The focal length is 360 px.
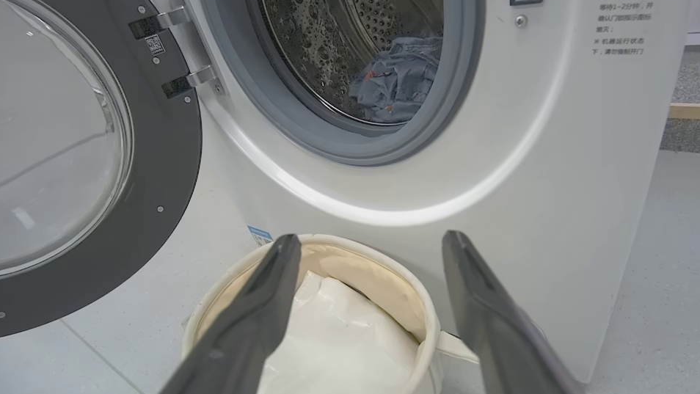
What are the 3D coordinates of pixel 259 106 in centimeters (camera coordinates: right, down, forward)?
(-12.4, -12.3, 50.0)

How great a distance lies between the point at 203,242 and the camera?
99.3 centimetres

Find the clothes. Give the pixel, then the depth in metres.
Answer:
[395, 80], 0.478 metres

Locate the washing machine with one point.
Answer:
(542, 150)

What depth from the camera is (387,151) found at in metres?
0.423

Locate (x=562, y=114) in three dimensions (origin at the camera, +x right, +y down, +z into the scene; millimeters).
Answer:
(163, -63, 268)

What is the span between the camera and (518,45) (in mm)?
275

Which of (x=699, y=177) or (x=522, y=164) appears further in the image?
(x=699, y=177)

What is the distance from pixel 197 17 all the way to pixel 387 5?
361mm

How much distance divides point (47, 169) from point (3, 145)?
0.151 feet

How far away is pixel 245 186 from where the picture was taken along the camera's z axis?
63.0cm

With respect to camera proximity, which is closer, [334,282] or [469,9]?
[469,9]

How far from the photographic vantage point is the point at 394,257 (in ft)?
1.637

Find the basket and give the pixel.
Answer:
[427, 340]

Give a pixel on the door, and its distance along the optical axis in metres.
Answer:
[159, 150], 0.493 metres

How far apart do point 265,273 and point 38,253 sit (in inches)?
19.72

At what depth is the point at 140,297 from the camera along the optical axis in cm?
86.1

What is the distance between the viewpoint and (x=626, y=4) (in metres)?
0.208

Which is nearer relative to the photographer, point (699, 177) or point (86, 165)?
point (86, 165)

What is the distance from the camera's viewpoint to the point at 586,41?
0.232 metres

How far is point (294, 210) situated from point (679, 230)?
0.705 metres
